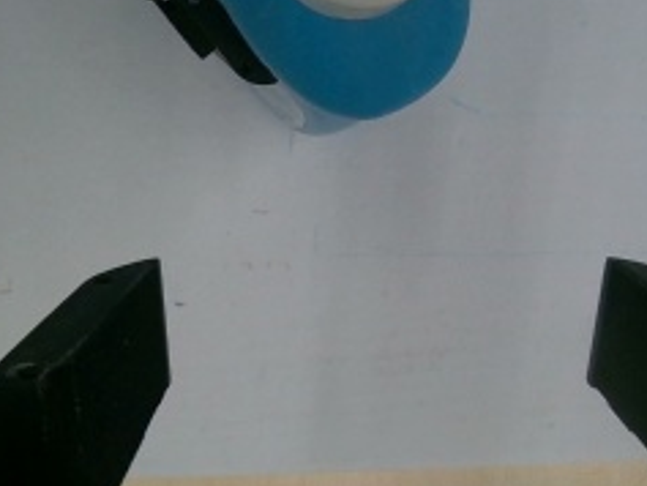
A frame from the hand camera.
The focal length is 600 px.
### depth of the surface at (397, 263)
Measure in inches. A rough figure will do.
12 inches

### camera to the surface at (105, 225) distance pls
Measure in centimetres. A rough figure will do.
29 centimetres

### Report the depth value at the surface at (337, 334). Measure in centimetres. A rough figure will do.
31 centimetres

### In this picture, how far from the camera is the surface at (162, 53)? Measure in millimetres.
277 millimetres

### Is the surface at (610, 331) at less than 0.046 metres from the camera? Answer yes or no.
No

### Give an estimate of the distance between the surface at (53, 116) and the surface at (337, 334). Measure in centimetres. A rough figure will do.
17 centimetres

